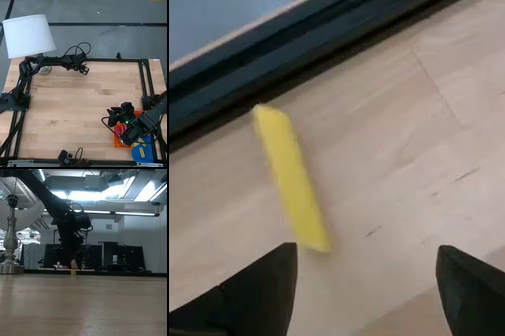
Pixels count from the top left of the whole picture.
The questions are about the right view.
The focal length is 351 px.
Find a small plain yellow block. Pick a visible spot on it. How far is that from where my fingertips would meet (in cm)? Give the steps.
Where the fingertips would meet: at (365, 259), depth ≈ 11.0 cm
Small plain yellow block: at (290, 177), depth ≈ 14.1 cm
Forward = object depth - fingertip depth = 14.1 - 11.0 = 3.1 cm
Right of the fingertips ≈ -2.7 cm
Down from the fingertips ≈ -2.7 cm
Straight-line distance = sqrt(forward^2 + right^2 + down^2) = sqrt(3.1^2 + (-2.7)^2 + (-2.7)^2) = 4.9 cm
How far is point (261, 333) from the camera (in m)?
0.072
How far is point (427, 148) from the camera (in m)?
0.142
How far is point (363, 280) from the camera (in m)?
0.135
